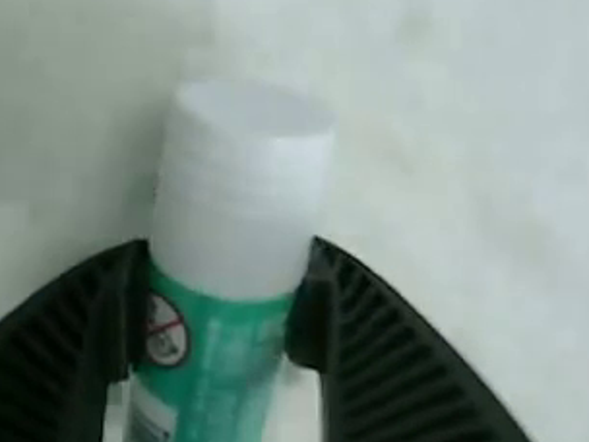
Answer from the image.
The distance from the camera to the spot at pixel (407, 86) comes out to 13.6 cm.
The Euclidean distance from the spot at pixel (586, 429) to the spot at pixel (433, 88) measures 7.2 cm.
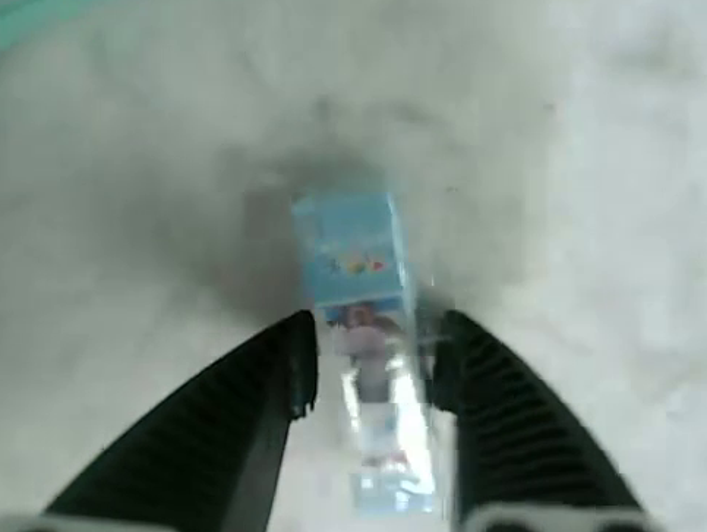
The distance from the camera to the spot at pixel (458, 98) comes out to 12.4 cm.
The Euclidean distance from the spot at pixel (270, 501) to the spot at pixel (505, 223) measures 6.8 cm.
